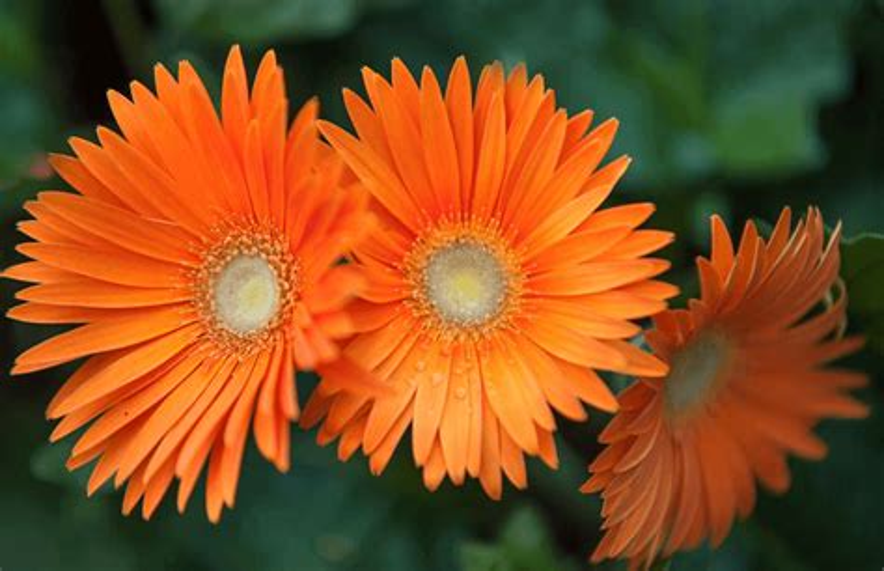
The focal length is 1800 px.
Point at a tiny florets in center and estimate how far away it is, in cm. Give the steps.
Location: (465, 282)
Endpoints: (437, 250), (495, 314)
Apparent size = √((495 - 437)² + (314 - 250)²) = 86 px
Actual size ≈ 2.1 cm
Distance = focal length × actual size / apparent size = 1800 × 2.1 / 86 = 44.0 cm
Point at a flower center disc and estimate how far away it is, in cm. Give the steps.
Location: (696, 374)
Endpoints: (670, 417), (720, 334)
Apparent size = √((720 - 670)² + (417 - 334)²) = 97 px
Actual size ≈ 2.2 cm
Distance = focal length × actual size / apparent size = 1800 × 2.2 / 97 = 40.8 cm
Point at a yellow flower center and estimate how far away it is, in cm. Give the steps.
Location: (245, 288)
Endpoints: (234, 353), (254, 226)
Apparent size = √((254 - 234)² + (353 - 226)²) = 129 px
Actual size ≈ 3.1 cm
Distance = focal length × actual size / apparent size = 1800 × 3.1 / 129 = 43.3 cm
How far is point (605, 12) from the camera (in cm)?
55.2
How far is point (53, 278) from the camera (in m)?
0.408
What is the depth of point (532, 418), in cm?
39.2
